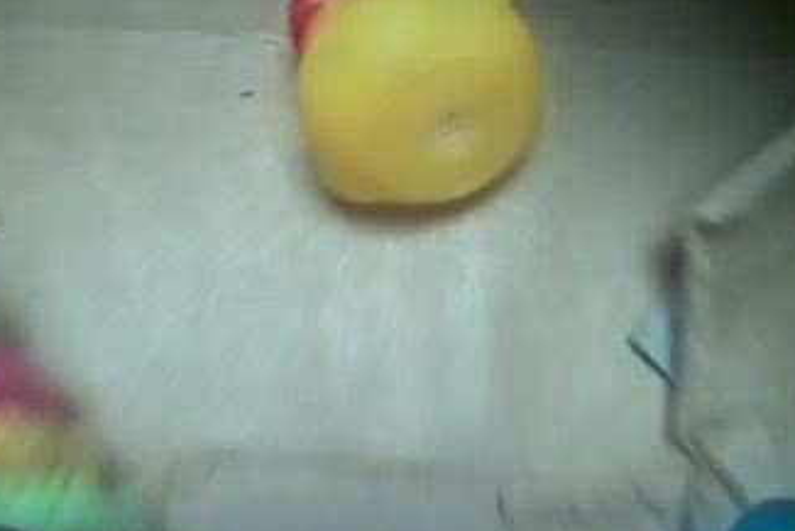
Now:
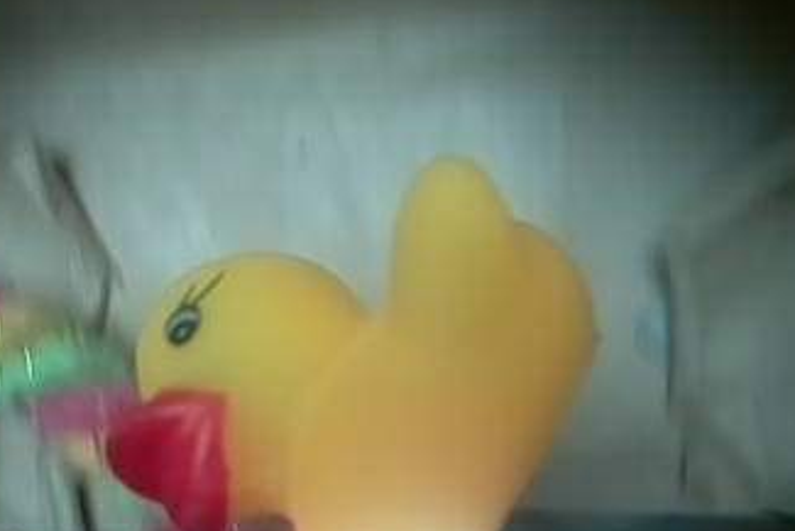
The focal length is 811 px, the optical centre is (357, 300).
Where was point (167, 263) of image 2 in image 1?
[61, 209]
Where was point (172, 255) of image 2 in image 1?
[64, 198]
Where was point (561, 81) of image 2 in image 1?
[558, 49]
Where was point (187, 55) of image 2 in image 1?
out of view
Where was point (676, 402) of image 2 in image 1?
[679, 434]
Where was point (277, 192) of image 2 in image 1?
[209, 135]
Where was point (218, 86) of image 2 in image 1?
[152, 4]
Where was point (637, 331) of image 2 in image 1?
[634, 345]
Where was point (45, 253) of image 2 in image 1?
out of view
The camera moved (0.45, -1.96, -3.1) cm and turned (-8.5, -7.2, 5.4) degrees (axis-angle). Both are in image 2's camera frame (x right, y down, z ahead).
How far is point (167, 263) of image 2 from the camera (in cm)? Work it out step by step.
Same point in image 1: (61, 209)
Lens distortion: small
Without the rotation = (61, 209) rotated by (8.5, 7.2, -5.4) degrees = (153, 114)
Shift in y = 114 - 263 = -149 px
Pixels from centre = 114 - 300 = -186 px
Depth = (focal length * move down - pixels from centre * move ahead) / shift = (811 * (-1.96) - (-186) * (-3.1)) / (-149) = (-1589.56 - 576.6) / (-149) = -2166.16 / (-149) = 14.5 cm
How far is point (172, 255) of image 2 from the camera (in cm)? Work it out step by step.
Same point in image 1: (64, 198)
Lens distortion: small
Without the rotation = (64, 198) rotated by (8.5, 7.2, -5.4) degrees = (155, 102)
Shift in y = 102 - 255 = -153 px
Pixels from centre = 102 - 300 = -198 px
Depth = (focal length * move down - pixels from centre * move ahead) / shift = (811 * (-1.96) - (-198) * (-3.1)) / (-153) = (-1589.56 - 613.8) / (-153) = -2203.36 / (-153) = 14.4 cm
